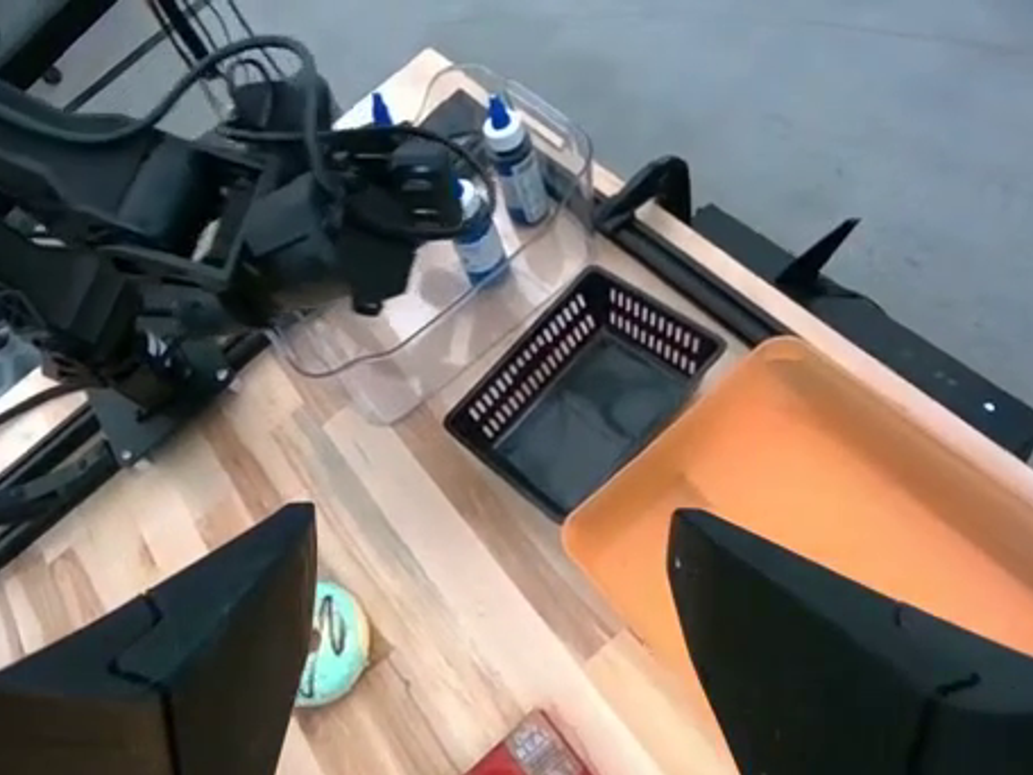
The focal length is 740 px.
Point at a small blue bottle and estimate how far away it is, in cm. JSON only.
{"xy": [508, 139], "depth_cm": 53.6}
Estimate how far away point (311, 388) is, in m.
0.620
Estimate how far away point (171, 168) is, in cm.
38.5
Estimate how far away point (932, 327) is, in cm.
128.5
